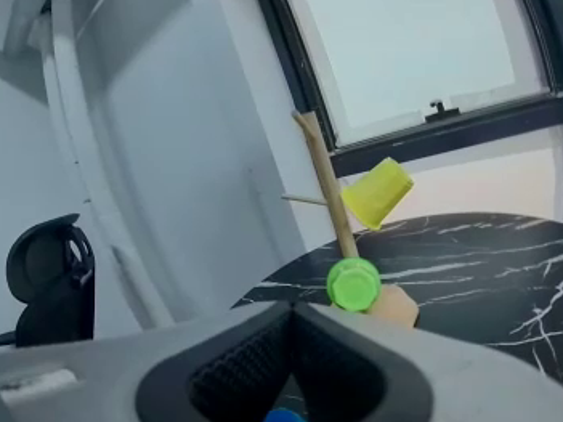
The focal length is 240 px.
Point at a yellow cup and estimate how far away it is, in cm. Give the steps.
Position in the image: (372, 198)
Endpoints: (354, 215), (402, 167)
Span in pixels = √((402 - 354)² + (215 - 167)²) = 68 px
True span ≈ 8.5 cm
Distance = focal length · true span / span in pixels = 240 · 8.5 / 68 = 30.0 cm
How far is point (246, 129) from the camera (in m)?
0.644
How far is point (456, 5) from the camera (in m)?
0.625
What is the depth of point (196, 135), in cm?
74.0
